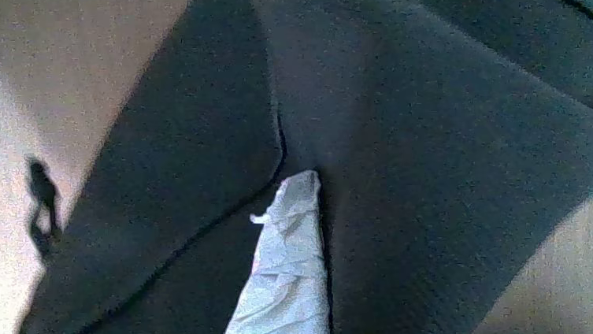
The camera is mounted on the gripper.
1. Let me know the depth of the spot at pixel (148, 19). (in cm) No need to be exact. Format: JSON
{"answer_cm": 44}
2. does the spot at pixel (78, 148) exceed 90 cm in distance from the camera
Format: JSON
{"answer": false}
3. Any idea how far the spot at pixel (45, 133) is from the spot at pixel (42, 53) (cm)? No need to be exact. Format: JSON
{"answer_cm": 6}
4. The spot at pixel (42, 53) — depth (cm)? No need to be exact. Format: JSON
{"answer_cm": 42}
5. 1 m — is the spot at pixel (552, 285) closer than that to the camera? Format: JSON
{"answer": true}
